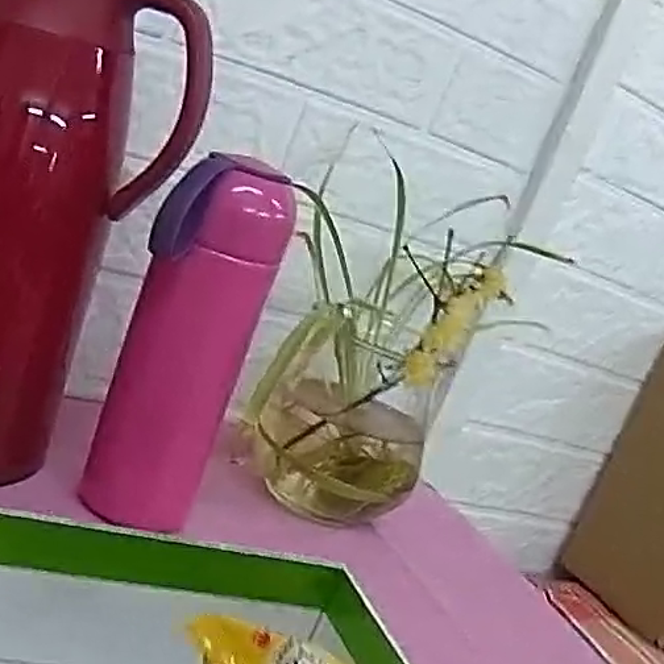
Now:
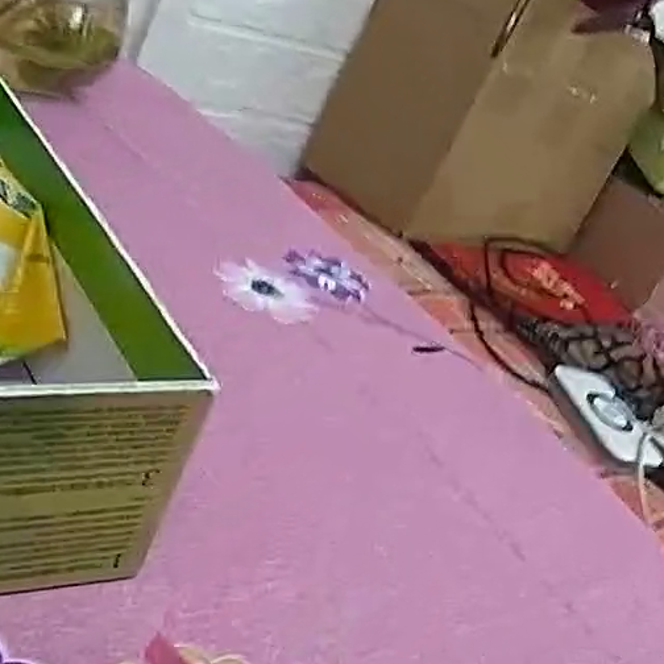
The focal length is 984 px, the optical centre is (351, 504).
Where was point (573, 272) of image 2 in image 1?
out of view
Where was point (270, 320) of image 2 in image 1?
out of view
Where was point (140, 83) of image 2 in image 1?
[425, 502]
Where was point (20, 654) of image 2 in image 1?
out of view
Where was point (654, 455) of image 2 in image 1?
out of view
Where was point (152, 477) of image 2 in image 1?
out of view
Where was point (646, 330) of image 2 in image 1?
out of view
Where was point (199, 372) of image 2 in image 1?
out of view
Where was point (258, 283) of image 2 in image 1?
out of view
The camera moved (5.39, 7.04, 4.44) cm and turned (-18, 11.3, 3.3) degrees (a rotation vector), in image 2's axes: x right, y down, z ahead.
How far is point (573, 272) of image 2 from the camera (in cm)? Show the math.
In image 1: out of view, so can't triangulate
Depth ~ 93.0 cm
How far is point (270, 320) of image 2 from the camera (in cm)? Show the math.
In image 1: out of view, so can't triangulate
Depth ~ 43.0 cm
